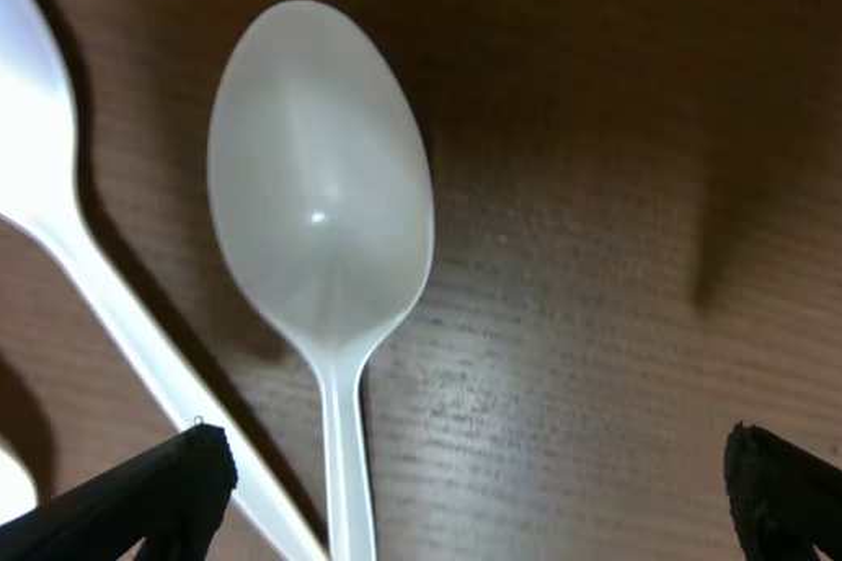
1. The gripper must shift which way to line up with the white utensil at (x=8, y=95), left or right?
left
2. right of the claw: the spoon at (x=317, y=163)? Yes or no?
no
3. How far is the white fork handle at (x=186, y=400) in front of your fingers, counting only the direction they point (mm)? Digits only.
20
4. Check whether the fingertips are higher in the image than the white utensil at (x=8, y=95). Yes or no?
no
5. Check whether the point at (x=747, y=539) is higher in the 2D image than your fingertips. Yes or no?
no
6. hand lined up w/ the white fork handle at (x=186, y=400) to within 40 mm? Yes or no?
no
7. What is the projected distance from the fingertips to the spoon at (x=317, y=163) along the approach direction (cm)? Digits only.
2.5
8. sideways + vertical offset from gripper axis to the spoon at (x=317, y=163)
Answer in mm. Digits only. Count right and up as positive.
-28, 47
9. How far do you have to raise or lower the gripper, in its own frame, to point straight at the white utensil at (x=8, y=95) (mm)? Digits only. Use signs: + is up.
60
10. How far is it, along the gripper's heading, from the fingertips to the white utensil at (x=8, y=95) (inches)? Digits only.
0.8
